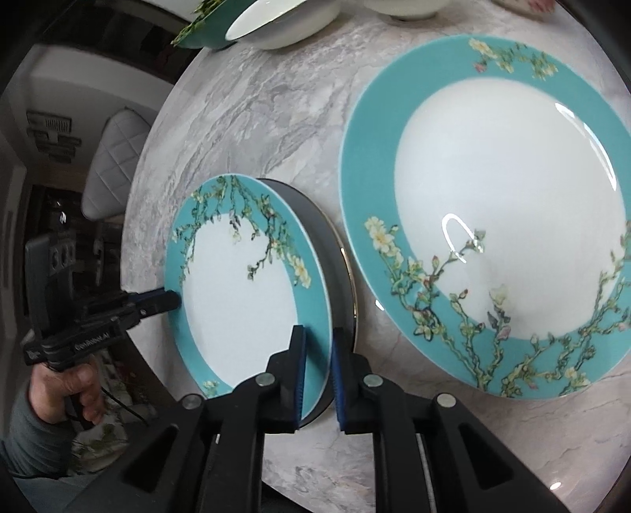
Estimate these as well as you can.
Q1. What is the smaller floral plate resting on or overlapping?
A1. The smaller floral plate overlaps a dark grey plate with a shiny rim.

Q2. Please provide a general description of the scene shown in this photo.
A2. The photo shows a marbled tabletop holding turquoise-rimmed plates decorated with blossoming branches, along with several bowls near the upper edge. The dark jaws of a gripper extend into the view from the bottom, close to the smaller floral plate. At the left, a person's hand holds a black device, and a quilted chair is visible in the background.

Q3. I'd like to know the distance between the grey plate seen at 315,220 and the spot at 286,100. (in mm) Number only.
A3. 142

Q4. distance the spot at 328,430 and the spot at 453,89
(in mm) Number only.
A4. 240

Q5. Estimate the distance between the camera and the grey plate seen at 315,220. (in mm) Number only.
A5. 130

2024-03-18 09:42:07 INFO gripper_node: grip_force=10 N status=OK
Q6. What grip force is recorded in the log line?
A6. The recorded grip force is 10 N.

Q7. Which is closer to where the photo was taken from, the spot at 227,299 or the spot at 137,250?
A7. spot at 227,299

